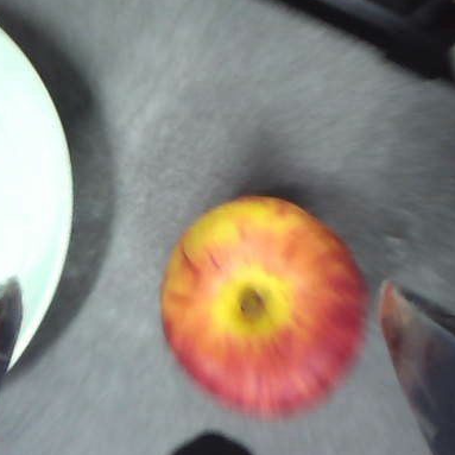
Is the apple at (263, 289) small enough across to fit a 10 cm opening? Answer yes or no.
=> Yes
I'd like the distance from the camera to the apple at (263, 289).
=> 16.6 cm
